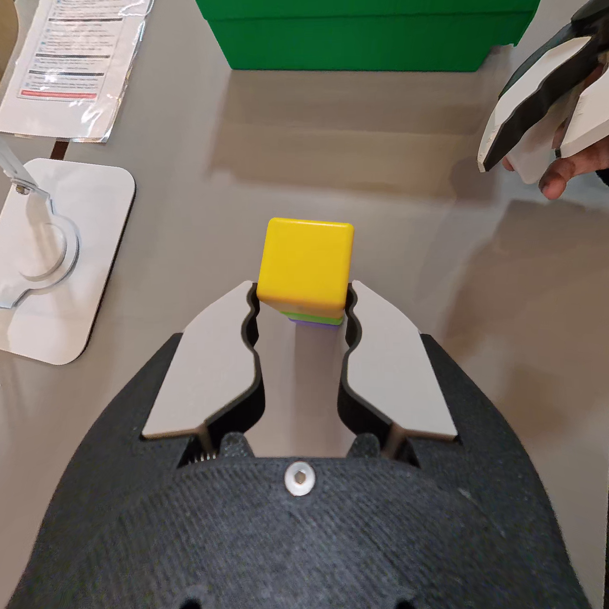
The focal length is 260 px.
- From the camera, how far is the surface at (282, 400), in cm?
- 23.2 cm
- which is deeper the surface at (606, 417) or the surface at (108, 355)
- the surface at (108, 355)
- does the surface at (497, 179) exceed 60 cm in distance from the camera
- no
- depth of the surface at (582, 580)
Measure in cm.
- 18.2 cm
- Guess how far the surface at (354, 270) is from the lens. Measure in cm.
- 24.2 cm
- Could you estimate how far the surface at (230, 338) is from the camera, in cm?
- 9.0 cm
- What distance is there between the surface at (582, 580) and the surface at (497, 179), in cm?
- 31.7 cm
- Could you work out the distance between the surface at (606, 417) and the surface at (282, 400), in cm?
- 25.4 cm
